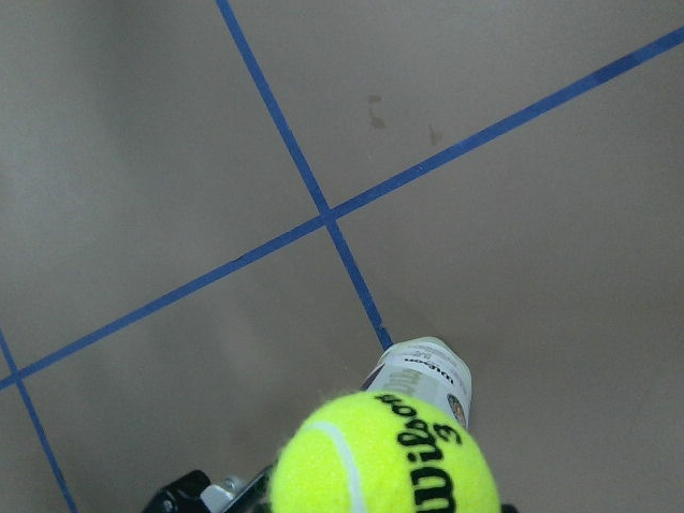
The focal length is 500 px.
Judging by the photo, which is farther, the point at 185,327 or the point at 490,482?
the point at 185,327

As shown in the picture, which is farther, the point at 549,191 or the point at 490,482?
the point at 549,191

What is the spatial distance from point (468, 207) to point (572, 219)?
0.250 ft

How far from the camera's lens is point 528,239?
0.380 m

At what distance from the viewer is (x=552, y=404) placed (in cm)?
38.6

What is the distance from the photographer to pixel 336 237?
1.392ft

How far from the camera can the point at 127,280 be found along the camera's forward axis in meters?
0.489

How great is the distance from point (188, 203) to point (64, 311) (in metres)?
0.188

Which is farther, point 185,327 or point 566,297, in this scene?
point 185,327

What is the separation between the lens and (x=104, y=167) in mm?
485

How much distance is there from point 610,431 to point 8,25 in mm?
672

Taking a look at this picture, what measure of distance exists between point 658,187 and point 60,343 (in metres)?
0.566

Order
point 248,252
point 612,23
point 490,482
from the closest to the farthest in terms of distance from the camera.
point 490,482 < point 612,23 < point 248,252

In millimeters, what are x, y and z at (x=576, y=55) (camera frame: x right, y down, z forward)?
(171, -147, 360)

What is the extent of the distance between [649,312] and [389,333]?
19.4 centimetres

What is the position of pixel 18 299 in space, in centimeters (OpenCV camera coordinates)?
(-34.8, 4.7, 53.1)

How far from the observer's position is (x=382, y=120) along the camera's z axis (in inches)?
15.91

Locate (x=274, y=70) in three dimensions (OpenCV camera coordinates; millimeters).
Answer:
(-58, -161, 427)

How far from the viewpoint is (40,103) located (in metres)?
0.500

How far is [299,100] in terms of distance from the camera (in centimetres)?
42.3

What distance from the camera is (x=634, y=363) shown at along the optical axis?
1.203ft

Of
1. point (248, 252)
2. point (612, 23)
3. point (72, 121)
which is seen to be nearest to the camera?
point (612, 23)

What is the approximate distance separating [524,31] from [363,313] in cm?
25.3
